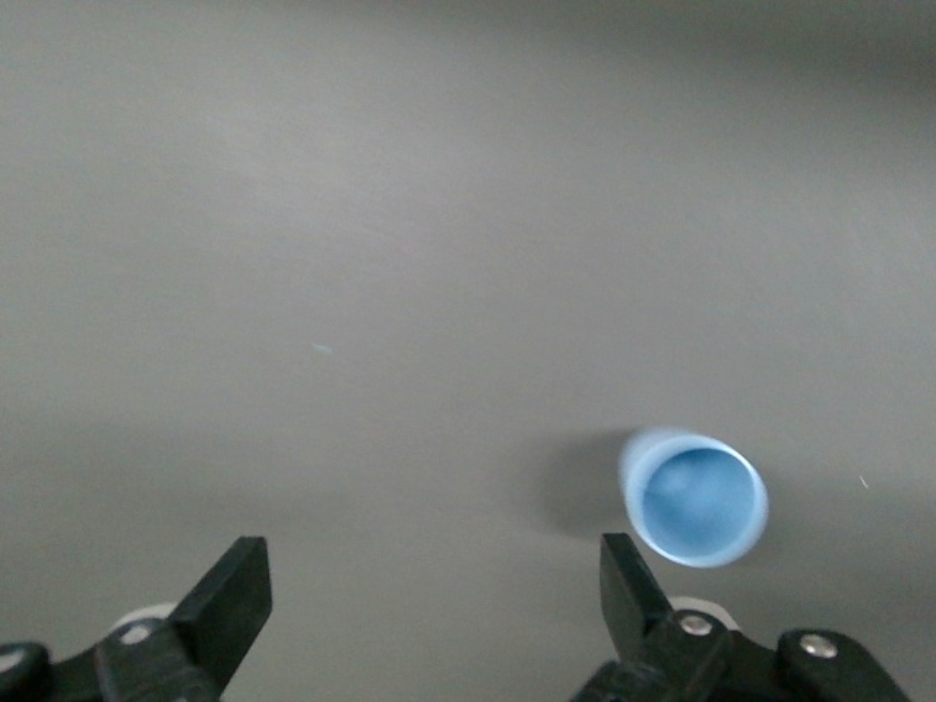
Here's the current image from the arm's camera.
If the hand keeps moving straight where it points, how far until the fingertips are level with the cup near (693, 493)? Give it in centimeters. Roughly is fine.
Roughly 26 cm

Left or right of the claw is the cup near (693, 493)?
Right

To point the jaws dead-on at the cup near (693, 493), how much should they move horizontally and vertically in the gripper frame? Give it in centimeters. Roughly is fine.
Right: 18 cm, down: 7 cm

